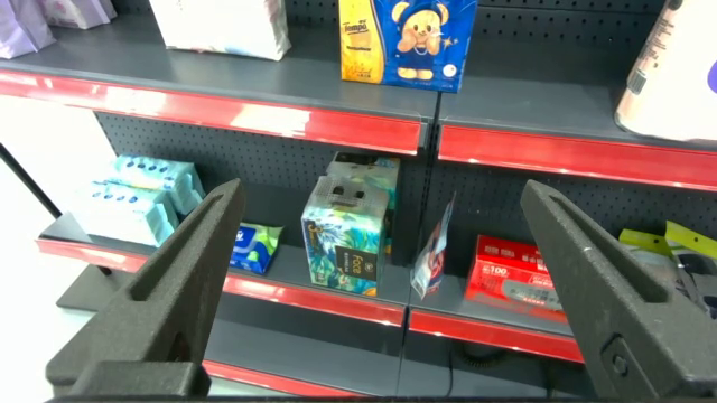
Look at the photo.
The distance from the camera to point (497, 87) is 50 cm.
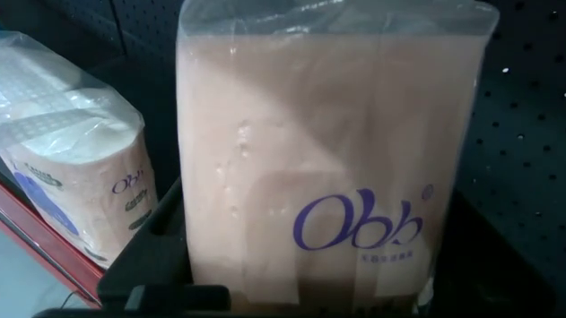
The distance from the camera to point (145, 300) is 6 cm.
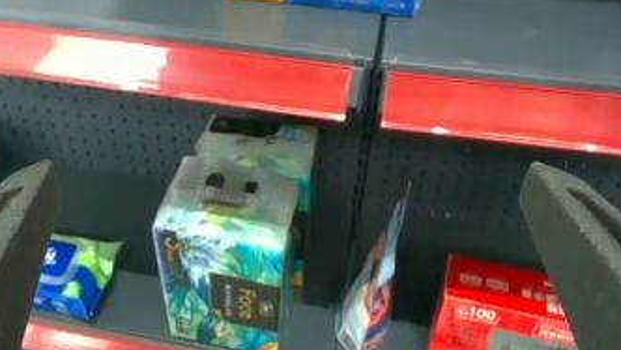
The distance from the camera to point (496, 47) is 47 cm.
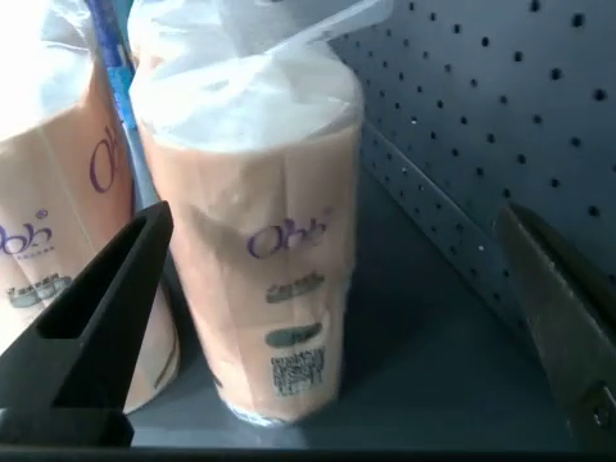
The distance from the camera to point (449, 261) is 33 cm.
